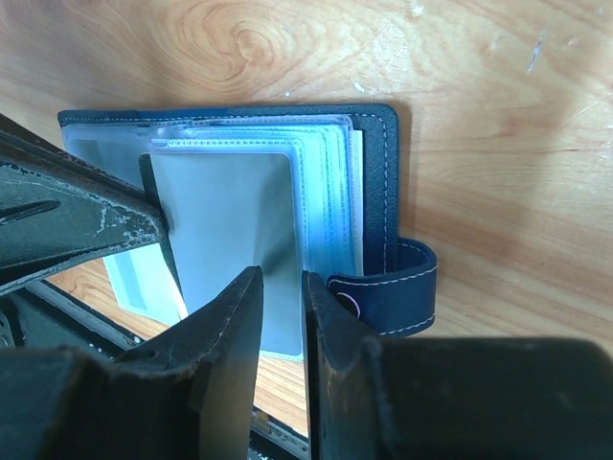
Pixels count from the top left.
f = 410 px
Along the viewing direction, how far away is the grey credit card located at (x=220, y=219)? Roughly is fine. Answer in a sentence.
The camera is separated from the grey credit card located at (x=220, y=219) by 15 centimeters.
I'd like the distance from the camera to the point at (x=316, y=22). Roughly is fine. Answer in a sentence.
The point at (x=316, y=22) appears at a camera distance of 12 centimeters.
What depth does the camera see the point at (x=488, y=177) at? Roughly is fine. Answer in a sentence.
The point at (x=488, y=177) sits 11 centimeters from the camera.
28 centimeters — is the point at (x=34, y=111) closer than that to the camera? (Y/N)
Y.
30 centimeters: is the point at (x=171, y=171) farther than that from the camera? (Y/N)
N.
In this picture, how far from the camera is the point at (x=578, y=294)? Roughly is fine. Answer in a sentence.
The estimated depth of the point at (x=578, y=294) from the camera is 11 centimeters.
